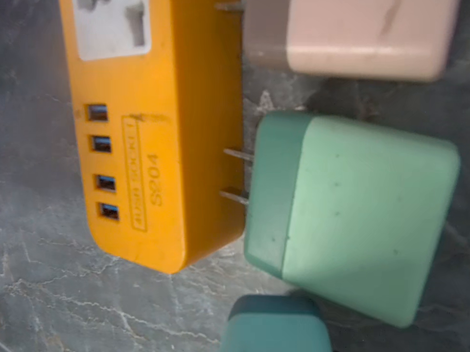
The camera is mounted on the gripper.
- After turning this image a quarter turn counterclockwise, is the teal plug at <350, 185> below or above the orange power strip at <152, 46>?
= above
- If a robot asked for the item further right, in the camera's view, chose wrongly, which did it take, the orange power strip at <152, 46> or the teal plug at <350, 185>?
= the orange power strip
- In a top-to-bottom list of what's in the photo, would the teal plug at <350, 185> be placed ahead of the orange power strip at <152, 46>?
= no
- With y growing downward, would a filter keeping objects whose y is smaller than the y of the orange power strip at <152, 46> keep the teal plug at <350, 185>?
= no
